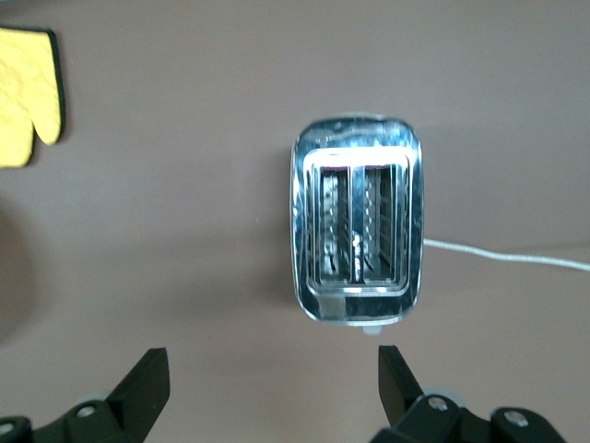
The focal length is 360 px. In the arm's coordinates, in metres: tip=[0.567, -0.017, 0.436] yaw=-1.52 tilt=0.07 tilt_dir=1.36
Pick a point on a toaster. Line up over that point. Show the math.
Toaster: at (359, 231)
Where the gripper would land: (302, 252)
Error right in the picture ≈ 0.067 m
Error up in the picture ≈ 0.025 m
Picture right, in the arm's axes = (cos(yaw), sin(yaw)) = (cos(-1.52), sin(-1.52)) = (0.051, -0.999)
Picture up, in the arm's axes = (-sin(yaw), cos(yaw)) = (0.999, 0.051)
Move = error right × picture right + error up × picture up = 0.067 × (0.051, -0.999) + 0.025 × (0.999, 0.051) = (0.028, -0.066) m
New position = tip + move = (0.567, -0.017) + (0.028, -0.066) = (0.595, -0.083) m
Distance to move = √(0.028² + (-0.066)²) = 0.072 m
Lined up before moving (within 0.02 m)? 0.072 ≥ 0.02, so no
